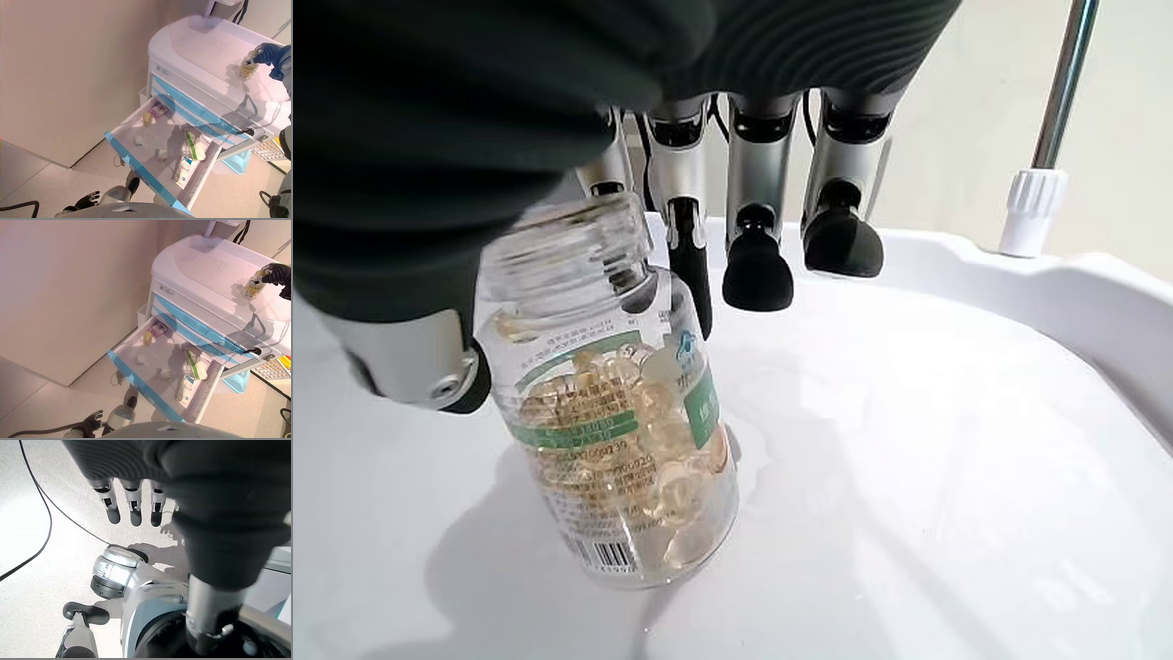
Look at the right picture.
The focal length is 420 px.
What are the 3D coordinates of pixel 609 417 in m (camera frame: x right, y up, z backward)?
(-0.024, -0.017, -0.084)

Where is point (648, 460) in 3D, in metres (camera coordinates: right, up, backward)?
(-0.017, -0.027, -0.090)

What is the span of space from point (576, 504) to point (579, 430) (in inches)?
0.68

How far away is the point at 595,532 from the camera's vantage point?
9.0 cm

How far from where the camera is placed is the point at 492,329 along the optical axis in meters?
0.079

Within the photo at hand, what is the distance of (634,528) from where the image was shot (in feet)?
0.301

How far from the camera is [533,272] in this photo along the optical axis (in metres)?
0.077

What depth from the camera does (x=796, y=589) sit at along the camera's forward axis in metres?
0.118

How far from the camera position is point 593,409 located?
0.272ft

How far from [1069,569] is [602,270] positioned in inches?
6.03

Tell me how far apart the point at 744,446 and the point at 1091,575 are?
0.113m

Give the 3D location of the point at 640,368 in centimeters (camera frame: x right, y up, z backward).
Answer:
(-1.8, -0.7, -8.6)

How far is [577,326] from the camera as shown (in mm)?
81

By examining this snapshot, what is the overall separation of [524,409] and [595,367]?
1.6 centimetres

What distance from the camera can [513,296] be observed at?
0.078 m

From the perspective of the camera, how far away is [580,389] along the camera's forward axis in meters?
0.082
